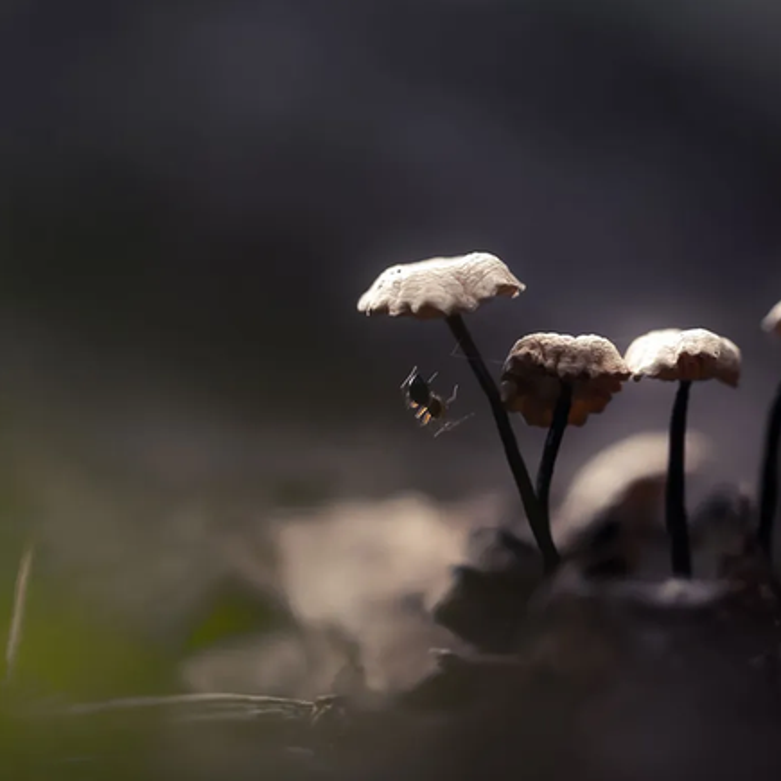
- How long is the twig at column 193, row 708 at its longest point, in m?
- 0.025m
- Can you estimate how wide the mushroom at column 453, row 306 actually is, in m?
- 0.013m
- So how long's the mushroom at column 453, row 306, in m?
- 0.027m
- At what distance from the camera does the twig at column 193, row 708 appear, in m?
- 0.086m
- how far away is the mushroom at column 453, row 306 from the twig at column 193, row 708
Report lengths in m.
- 0.044m
